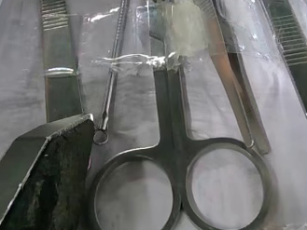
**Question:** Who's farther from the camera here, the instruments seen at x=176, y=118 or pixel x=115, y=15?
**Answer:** Pixel x=115, y=15

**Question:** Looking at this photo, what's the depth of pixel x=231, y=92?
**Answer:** Around 4.3 inches

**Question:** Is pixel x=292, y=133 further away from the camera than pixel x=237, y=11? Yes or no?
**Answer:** No

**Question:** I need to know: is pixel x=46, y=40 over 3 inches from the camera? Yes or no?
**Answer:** Yes

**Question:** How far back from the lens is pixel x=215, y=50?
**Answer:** Around 4.6 inches

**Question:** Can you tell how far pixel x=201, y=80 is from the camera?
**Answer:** Around 4.4 inches

